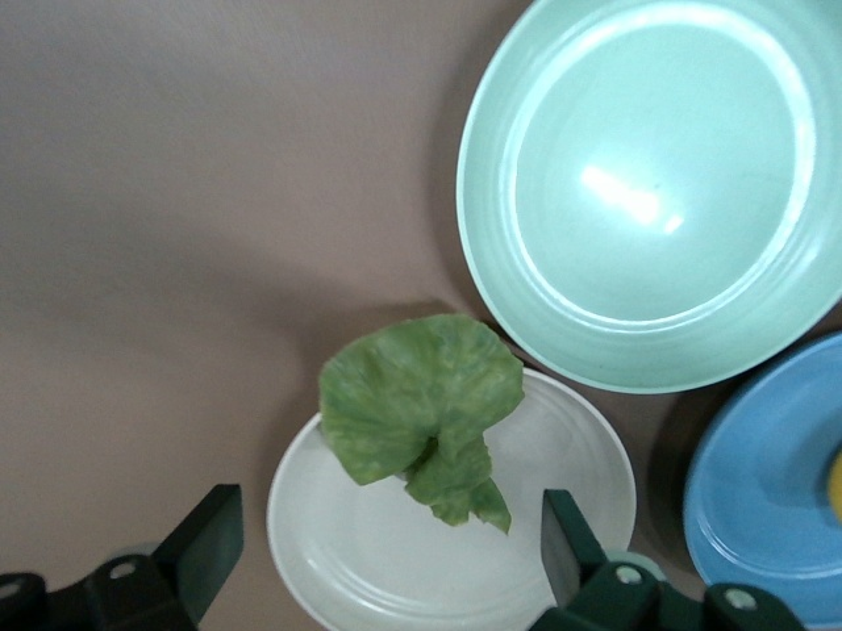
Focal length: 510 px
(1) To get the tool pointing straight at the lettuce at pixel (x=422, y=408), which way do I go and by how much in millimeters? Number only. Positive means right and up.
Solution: (9, 17)
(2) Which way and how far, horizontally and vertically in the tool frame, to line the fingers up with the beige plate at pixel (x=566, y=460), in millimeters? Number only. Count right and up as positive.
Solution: (88, -24)
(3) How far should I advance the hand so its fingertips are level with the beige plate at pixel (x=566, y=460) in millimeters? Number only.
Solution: 113
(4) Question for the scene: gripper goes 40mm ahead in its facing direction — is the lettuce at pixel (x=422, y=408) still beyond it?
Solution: yes
